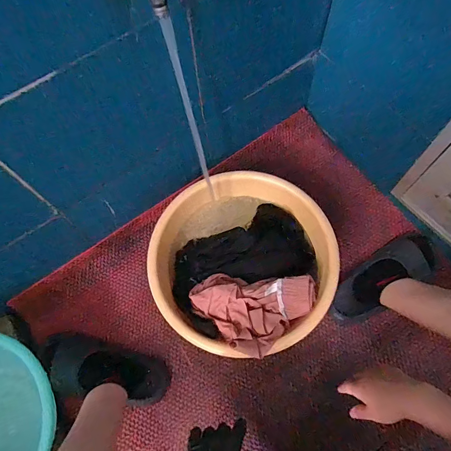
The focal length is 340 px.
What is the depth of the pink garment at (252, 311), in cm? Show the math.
Endpoints: (189, 299), (315, 299)
Physical span ≈ 23.5 cm
Span in pixels = 315 - 189 = 126 px
Distance = focal length × physical span / span in pixels = 340 × 23.5 / 126 = 63.4 cm
